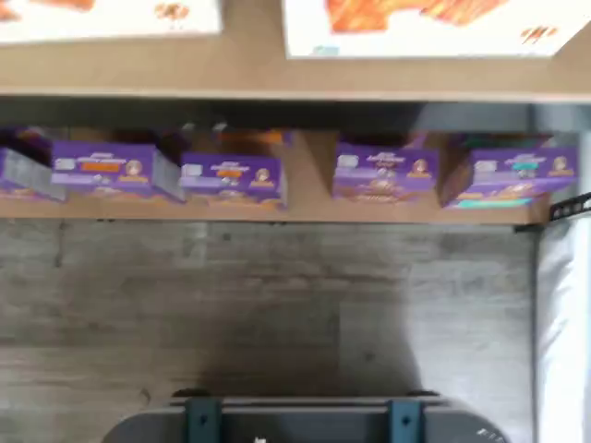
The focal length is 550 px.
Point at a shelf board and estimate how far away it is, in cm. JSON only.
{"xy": [259, 68], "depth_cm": 30.2}
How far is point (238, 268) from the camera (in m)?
1.028
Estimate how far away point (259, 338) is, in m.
1.016
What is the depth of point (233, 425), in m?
0.681
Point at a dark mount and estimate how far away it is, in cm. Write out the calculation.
Location: (295, 421)
Edge pixels: (126, 418), (485, 418)
Size in the image = 485 − 126 = 359 px
Physical size ≈ 43.4 cm
Distance = focal length × physical size / size in the image = 550 × 43.4 / 359 = 66.5 cm
